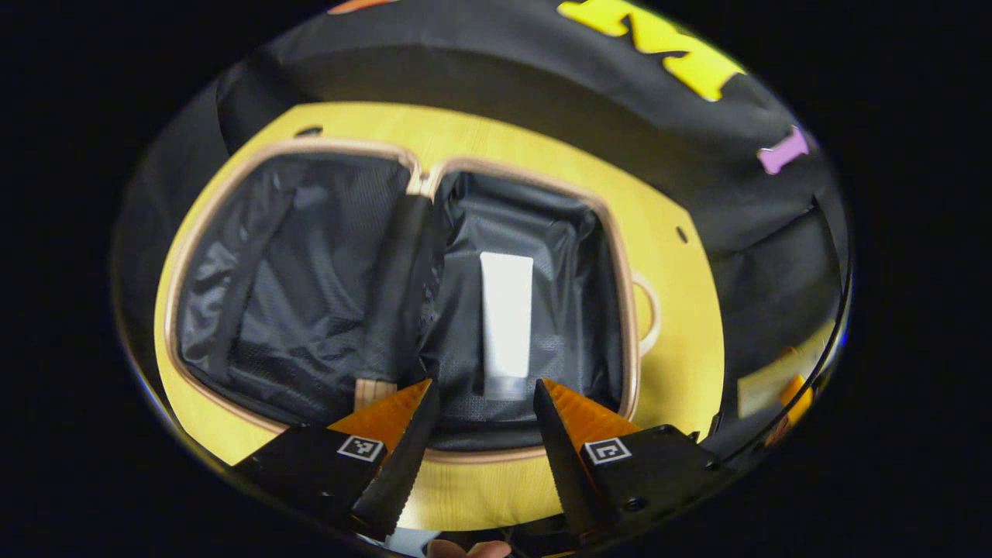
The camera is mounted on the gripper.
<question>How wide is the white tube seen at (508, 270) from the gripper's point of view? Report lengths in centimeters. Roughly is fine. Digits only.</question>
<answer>5</answer>
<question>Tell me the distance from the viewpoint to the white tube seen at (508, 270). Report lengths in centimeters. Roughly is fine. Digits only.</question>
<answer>25</answer>
